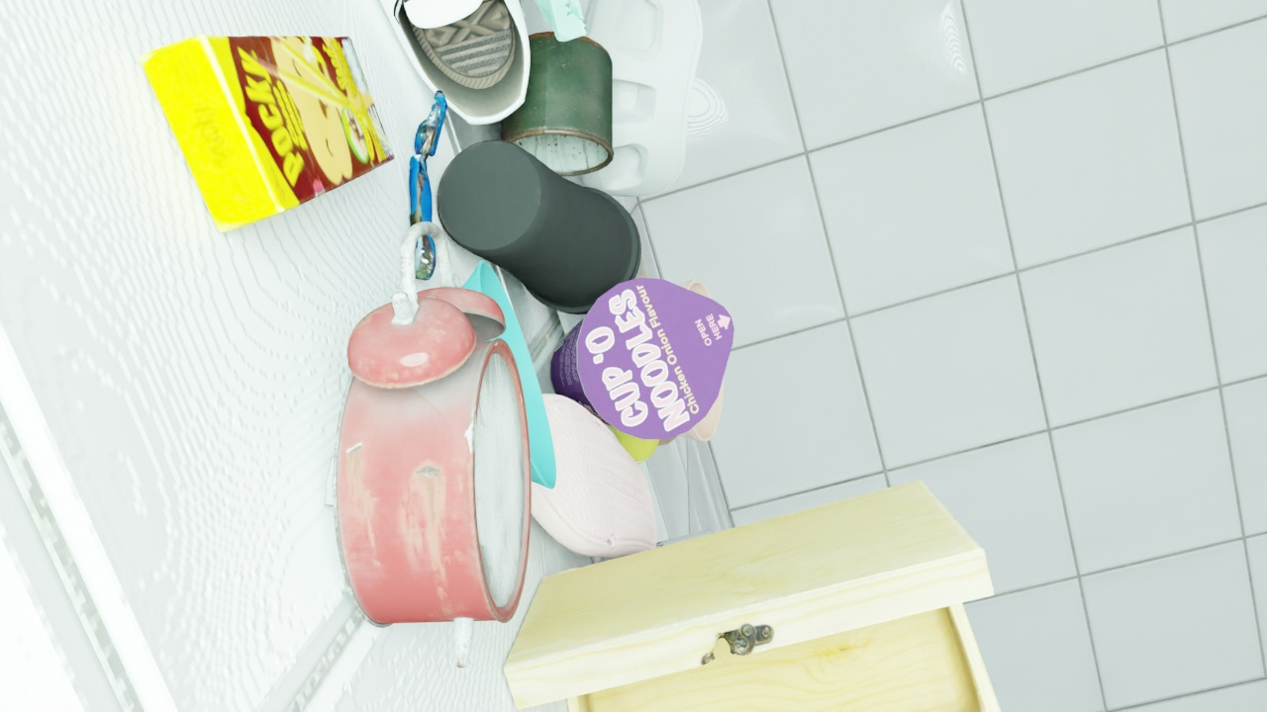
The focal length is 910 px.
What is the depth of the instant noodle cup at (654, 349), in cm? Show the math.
Opposite edges: (553, 362), (728, 361)
Real span across the view ≈ 14.2 cm
Span in the image = √((728 - 553)² + (362 - 361)²) = 175 px
Distance = focal length · real span / span in the image = 910 · 14.2 / 175 = 73.8 cm
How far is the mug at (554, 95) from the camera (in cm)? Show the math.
Opposite edges: (553, 33), (553, 171)
Real span across the view ≈ 10.6 cm
Span in the image = 171 - 33 = 138 px
Distance = focal length · real span / span in the image = 910 · 10.6 / 138 = 69.9 cm
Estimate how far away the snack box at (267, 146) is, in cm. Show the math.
Opposite edges: (176, 141), (359, 70)
Real span across the view ≈ 7.8 cm
Span in the image = √((359 - 176)² + (141 - 70)²) = 196 px
Distance = focal length · real span / span in the image = 910 · 7.8 / 196 = 36.2 cm
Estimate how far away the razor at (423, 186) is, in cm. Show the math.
Opposite edges: (436, 92), (422, 280)
Real span across the view ≈ 11.0 cm
Span in the image = √((436 - 422)² + (280 - 92)²) = 189 px
Distance = focal length · real span / span in the image = 910 · 11.0 / 189 = 53.0 cm
